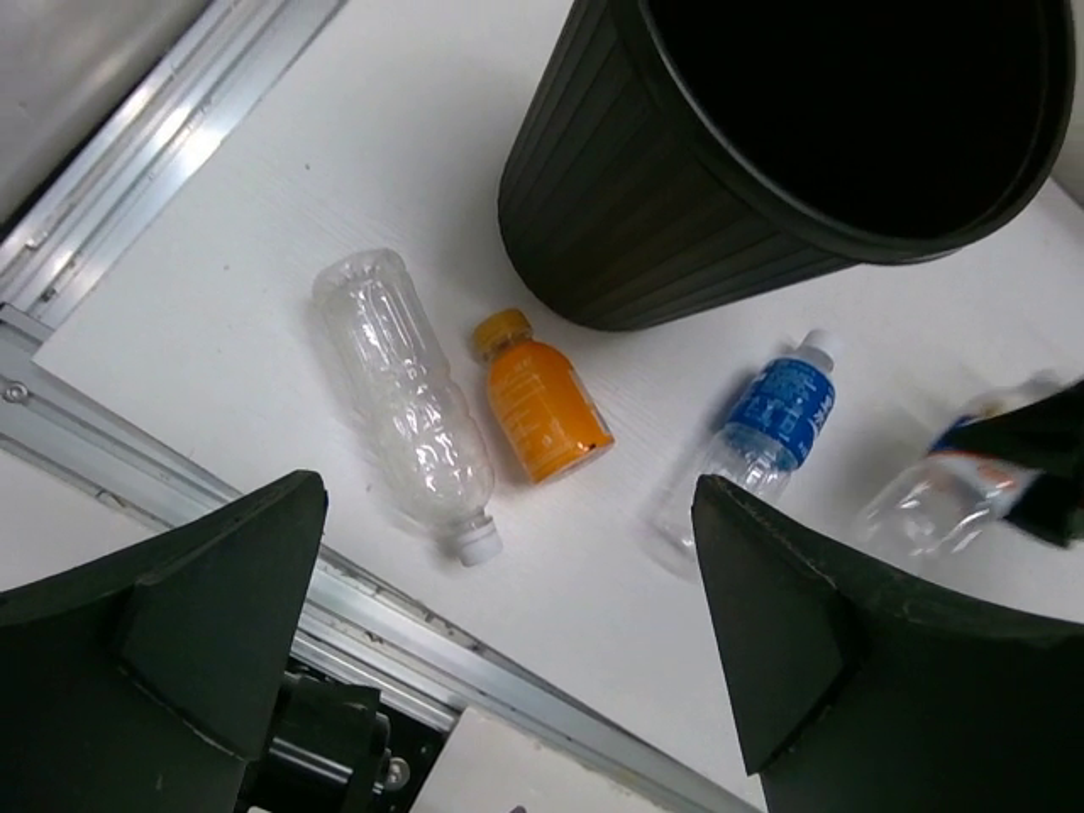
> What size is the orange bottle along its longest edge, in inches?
4.6 in
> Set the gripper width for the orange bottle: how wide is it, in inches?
2.4 in
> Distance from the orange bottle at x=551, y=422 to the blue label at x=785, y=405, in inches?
7.5 in
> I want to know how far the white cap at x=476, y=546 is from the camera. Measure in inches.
16.8 in
